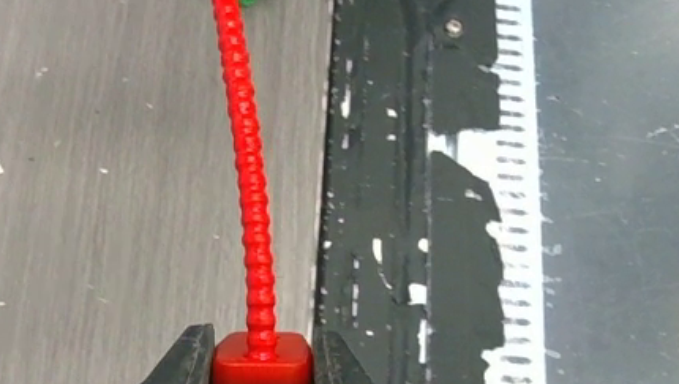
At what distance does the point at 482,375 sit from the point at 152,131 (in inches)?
9.35

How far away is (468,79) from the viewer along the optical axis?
17.59 inches

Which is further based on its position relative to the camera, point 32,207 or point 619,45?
point 619,45

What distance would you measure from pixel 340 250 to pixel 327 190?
0.127ft

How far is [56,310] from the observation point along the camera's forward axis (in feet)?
1.18

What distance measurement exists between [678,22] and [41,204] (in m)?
0.43

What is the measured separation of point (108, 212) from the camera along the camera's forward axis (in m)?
0.38

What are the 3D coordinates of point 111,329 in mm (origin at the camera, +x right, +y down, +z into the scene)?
(-126, 75, 361)

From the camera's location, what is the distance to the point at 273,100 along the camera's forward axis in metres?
0.43

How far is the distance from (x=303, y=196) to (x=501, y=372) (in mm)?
149

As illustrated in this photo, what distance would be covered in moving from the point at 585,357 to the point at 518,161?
0.400ft

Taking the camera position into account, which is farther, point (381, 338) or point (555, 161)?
point (555, 161)

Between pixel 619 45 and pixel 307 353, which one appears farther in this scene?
pixel 619 45

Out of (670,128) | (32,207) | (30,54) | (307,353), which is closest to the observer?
(307,353)

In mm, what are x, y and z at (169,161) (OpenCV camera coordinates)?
(-101, -18, 401)

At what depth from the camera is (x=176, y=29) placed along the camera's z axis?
17.12 inches

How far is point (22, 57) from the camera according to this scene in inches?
16.23

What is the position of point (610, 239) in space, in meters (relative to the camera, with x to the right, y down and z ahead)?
(0.159, 0.029, 0.421)

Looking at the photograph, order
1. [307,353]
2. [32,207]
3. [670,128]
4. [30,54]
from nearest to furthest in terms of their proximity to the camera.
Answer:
[307,353] → [32,207] → [30,54] → [670,128]

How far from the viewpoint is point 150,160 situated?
0.40 meters

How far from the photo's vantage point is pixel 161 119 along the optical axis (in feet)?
1.35

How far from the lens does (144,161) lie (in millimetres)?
399

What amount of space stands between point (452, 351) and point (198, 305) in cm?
14.4
